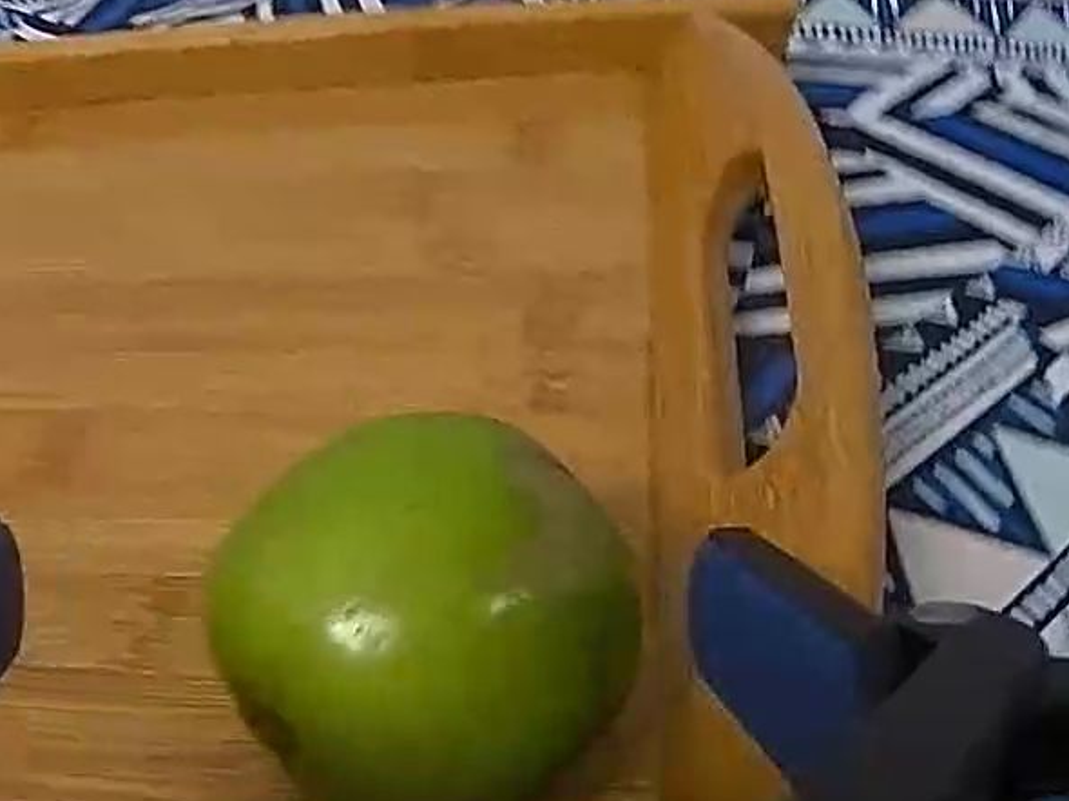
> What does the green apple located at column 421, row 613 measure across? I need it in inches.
2.0 inches
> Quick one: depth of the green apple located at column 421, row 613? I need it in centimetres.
15.0 centimetres
